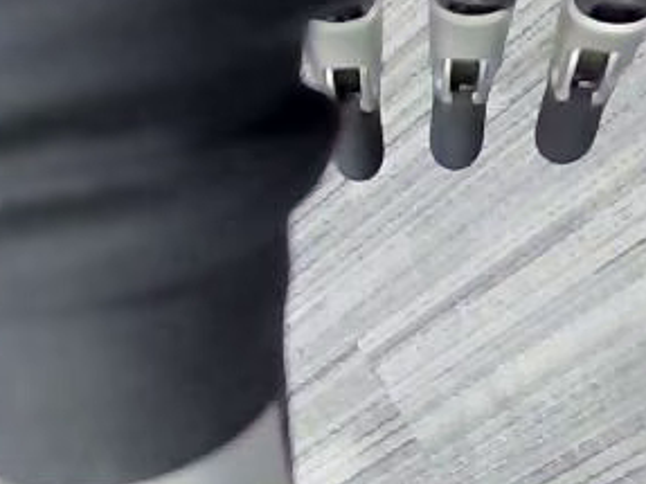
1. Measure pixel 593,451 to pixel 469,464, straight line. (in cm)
roughly 11.1 centimeters
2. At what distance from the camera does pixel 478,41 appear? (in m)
roughly 0.144 meters
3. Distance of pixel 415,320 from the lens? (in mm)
roughly 613 millimeters
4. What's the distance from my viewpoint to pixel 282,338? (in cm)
roughly 7.6 centimeters
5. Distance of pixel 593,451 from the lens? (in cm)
roughly 53.9 centimeters
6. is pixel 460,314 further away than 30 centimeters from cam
yes
